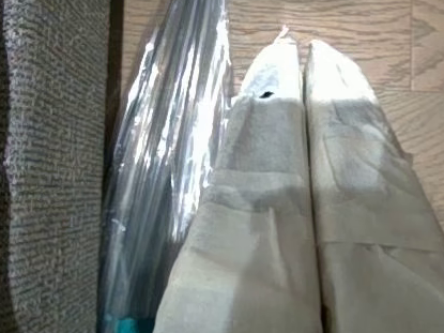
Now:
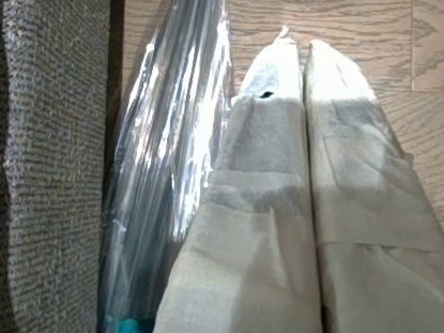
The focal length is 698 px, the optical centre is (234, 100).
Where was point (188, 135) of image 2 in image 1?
[188, 134]
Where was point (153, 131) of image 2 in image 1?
[153, 130]
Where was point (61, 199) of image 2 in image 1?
[61, 198]
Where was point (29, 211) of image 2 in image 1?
[29, 210]
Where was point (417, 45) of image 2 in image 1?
[417, 45]
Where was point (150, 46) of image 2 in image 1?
[149, 45]
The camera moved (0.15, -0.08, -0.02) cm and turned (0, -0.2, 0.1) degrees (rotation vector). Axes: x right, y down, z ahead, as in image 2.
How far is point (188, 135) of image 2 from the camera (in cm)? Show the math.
Same point in image 1: (188, 134)
Lens distortion: small
Corrected for the turn = (188, 134) rotated by (0, 0.2, -0.1) degrees = (191, 134)
Shift in x = 191 - 188 = 3 px, too small to triangulate
Depth by eye ~ 60.3 cm
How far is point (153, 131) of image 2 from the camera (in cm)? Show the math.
Same point in image 1: (153, 130)
Lens distortion: small
Corrected for the turn = (153, 130) rotated by (0, 0.2, -0.1) degrees = (156, 130)
Shift in x = 156 - 153 = 3 px, too small to triangulate
Depth by eye ~ 60.1 cm
